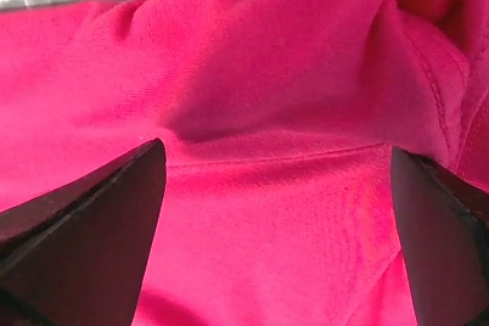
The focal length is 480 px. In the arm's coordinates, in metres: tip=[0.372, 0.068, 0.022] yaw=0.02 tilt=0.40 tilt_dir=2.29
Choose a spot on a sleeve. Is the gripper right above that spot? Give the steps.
Sleeve: pixel (442, 34)
Where the gripper would land: (276, 151)
Offset right in the image: about 0.044 m
Offset up in the image: about 0.044 m
Image right, in the arm's axes = (cos(yaw), sin(yaw)) = (cos(0.02), sin(0.02)) = (1.000, 0.020)
Image up, in the arm's axes = (-sin(yaw), cos(yaw)) = (-0.020, 1.000)
Move = offset right * image right + offset up * image up = 0.044 * (1.000, 0.020) + 0.044 * (-0.020, 1.000) = (0.043, 0.045) m
Target = tip + move = (0.372, 0.068) + (0.043, 0.045) = (0.415, 0.113) m
Length of the move = sqrt(0.043^2 + 0.045^2) = 0.062 m
Lined up (within 0.02 m)? 0.062 >= 0.02, so no
